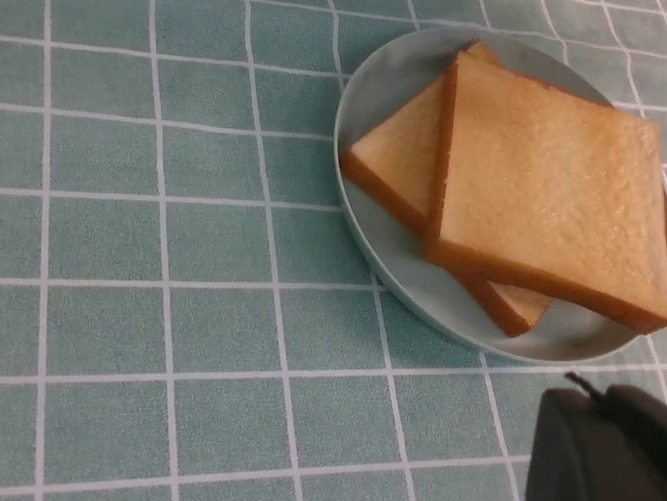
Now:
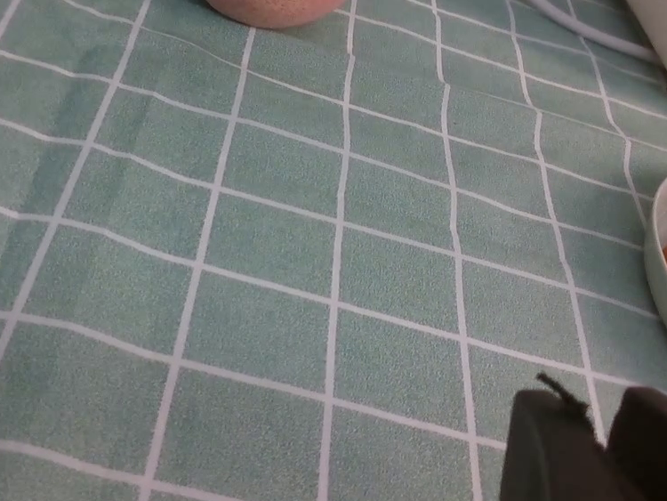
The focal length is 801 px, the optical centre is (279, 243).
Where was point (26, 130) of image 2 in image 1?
out of view
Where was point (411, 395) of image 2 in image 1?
[116, 350]
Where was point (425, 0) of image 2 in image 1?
out of view
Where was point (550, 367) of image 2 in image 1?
[240, 286]
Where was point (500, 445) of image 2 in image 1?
on the gripper
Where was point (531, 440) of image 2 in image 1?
on the gripper
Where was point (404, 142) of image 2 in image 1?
[111, 77]
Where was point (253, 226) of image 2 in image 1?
out of view
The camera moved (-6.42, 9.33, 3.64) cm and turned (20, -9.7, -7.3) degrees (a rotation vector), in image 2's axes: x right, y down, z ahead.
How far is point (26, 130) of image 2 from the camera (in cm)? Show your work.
In image 1: out of view, so can't triangulate
Depth ≈ 25.9 cm
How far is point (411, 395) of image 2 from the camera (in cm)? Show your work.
In image 1: (116, 350)
Lens distortion: small
Without the rotation = (116, 350) rotated by (-20, 9.7, 7.3) degrees = (212, 639)
Parallax in y = 639 - 395 = 244 px
Pixels from centre = 639 - 243 = 396 px
Depth = (focal length * move down - pixels from centre * move ahead) / parallax = (801 * 9.33 - 396 * 3.64) / 244 = (7473.33 - 1441.44) / 244 = 6031.89 / 244 = 24.7 cm
